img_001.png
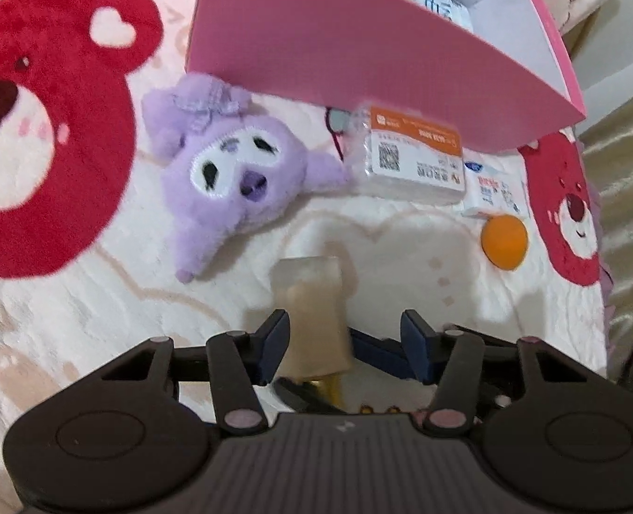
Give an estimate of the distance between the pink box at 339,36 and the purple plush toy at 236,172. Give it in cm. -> 8.4 cm
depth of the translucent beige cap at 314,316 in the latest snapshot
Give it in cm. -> 16.1 cm
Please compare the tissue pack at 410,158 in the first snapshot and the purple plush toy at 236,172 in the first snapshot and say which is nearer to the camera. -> the purple plush toy
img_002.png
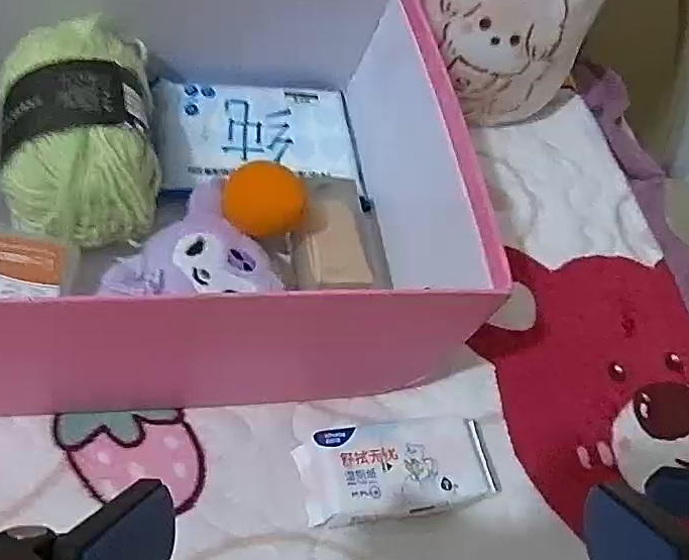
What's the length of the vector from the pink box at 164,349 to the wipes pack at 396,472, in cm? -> 12.0 cm
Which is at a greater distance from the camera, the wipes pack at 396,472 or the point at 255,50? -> the point at 255,50
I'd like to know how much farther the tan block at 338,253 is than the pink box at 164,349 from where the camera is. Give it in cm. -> 9.0 cm
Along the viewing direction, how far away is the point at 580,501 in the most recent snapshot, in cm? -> 36.2 cm
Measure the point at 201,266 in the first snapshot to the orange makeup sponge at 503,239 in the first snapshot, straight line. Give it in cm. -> 21.4 cm
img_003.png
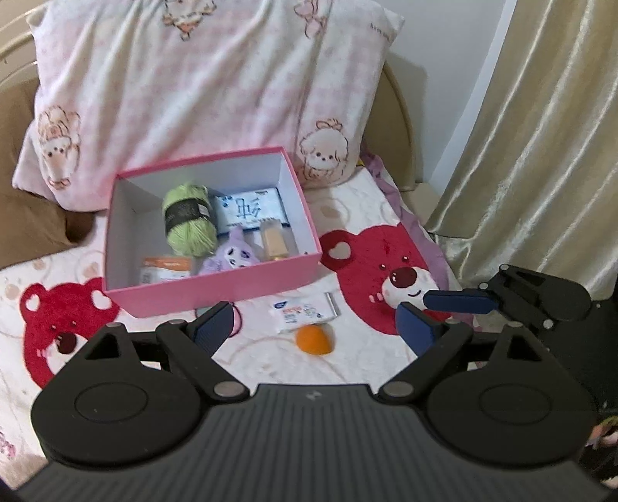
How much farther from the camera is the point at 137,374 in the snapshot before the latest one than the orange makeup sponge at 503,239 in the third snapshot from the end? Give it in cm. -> 5.1 cm
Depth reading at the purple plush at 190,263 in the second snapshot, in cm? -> 33.6 cm
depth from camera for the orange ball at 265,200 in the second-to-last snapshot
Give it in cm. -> 35.4 cm
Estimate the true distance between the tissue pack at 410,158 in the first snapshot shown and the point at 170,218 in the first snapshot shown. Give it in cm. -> 14.7 cm
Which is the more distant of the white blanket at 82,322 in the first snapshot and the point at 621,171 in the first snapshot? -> the point at 621,171 in the first snapshot
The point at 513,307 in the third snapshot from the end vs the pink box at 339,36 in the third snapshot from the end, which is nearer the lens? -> the pink box at 339,36 in the third snapshot from the end
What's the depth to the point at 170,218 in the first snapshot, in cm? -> 17.1 cm
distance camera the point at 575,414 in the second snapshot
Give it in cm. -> 38.9 cm
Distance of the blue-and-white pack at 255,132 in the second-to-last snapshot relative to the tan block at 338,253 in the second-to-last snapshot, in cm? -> 9.3 cm
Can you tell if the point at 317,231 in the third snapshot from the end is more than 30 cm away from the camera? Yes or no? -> no
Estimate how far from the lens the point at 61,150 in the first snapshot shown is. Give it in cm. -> 14.8 cm
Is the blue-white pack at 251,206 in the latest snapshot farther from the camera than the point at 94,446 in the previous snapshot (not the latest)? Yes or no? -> yes
